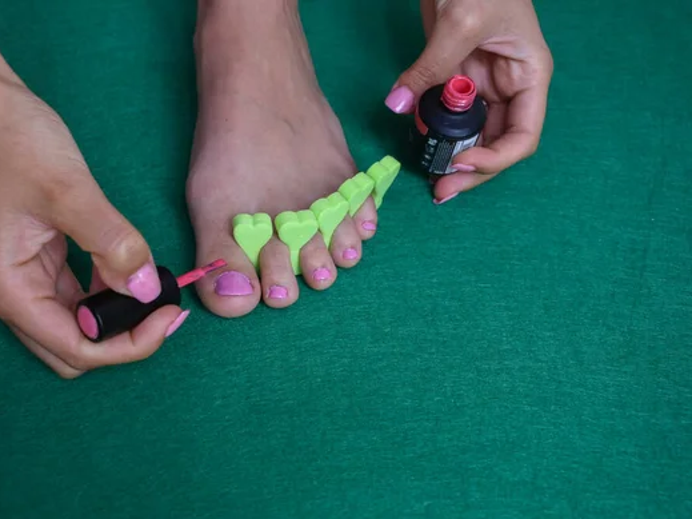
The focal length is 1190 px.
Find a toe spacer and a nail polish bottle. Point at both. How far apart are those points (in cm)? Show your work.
Toe spacer: pixel (296, 232), depth ≈ 55.9 cm
Nail polish bottle: pixel (447, 124), depth ≈ 56.4 cm
Difference across the image ≈ 8.8 cm
Depth difference = 56.4 - 55.9 = 0.5 cm
Total distance = √(difference across the image² + depth difference²) = √(8.8² + 0.5²) = 8.8 cm
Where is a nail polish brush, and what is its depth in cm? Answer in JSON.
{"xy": [130, 308], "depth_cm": 49.0}
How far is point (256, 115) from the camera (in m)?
0.595
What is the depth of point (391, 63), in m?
0.665
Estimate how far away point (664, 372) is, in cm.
56.4
